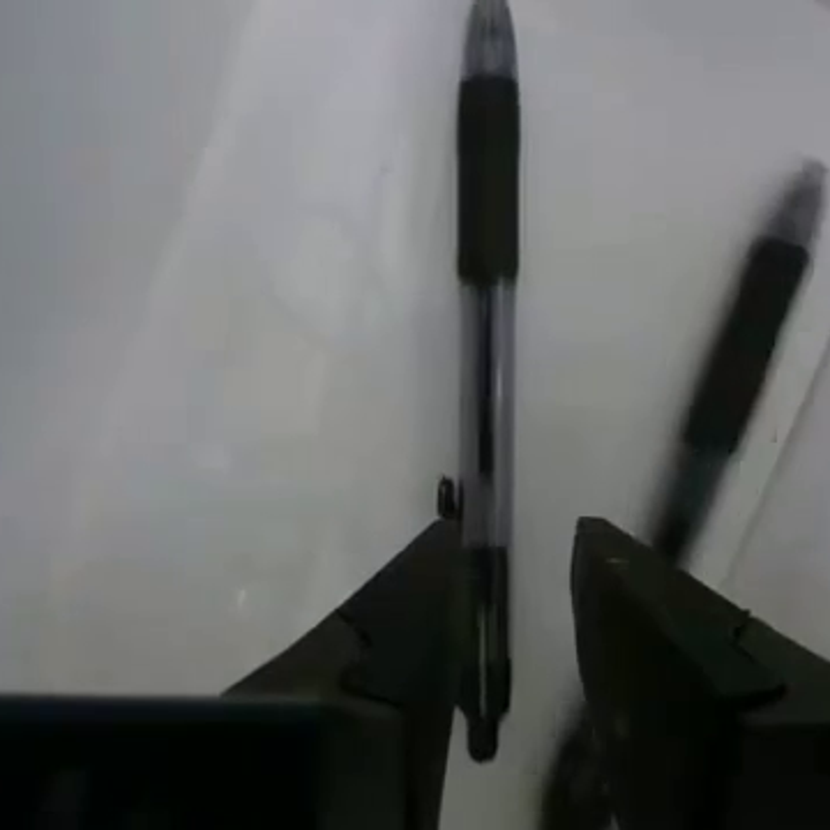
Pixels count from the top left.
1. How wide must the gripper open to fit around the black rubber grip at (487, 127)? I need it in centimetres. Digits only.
1
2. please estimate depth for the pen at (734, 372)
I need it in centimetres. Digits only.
14
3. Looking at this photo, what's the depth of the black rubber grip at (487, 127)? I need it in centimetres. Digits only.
13
